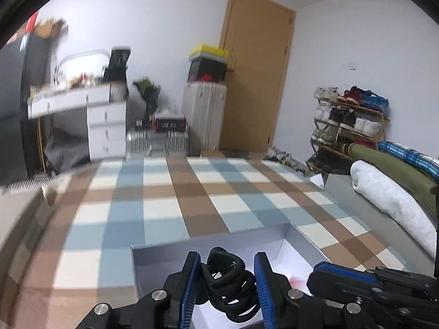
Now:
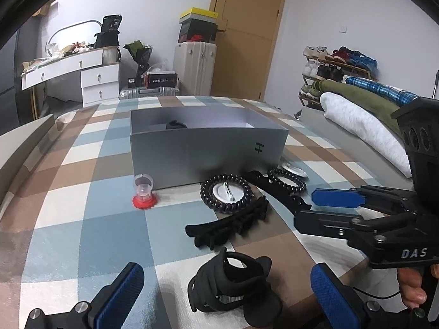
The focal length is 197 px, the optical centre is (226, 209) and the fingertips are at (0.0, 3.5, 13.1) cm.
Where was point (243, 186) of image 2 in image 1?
out of view
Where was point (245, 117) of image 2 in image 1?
[284, 233]
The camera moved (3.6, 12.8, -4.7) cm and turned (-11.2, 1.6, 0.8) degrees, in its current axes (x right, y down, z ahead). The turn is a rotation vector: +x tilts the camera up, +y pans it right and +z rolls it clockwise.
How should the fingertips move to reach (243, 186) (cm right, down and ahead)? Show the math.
In image 1: out of view, so can't triangulate
Depth ≈ 20.4 cm
Right of the camera = (x - centre x) · depth / focal length = (243 - 226) · 20.4 / 197 = 1.8 cm
Down from the camera = (y - centre y) · depth / focal length = (186 - 209) · 20.4 / 197 = -2.4 cm
Offset = (right, down, depth) - fingertips = (1.8, -2.4, 20.4) - (0.0, 3.5, 13.1) = (1.8, -5.9, 7.3) cm
Is that point where the fingertips would close? no
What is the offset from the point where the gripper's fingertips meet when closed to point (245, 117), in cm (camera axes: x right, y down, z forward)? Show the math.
In image 1: (284, 233)
Lens distortion: too large to triangulate
Depth ≈ 28.9 cm
Right of the camera ≈ 3.0 cm
Down from the camera ≈ -14.8 cm
Offset = (right, down, depth) - fingertips = (3.0, -14.8, 28.9) - (0.0, 3.5, 13.1) = (3.0, -18.3, 15.8) cm
Is that point where the fingertips would close? no
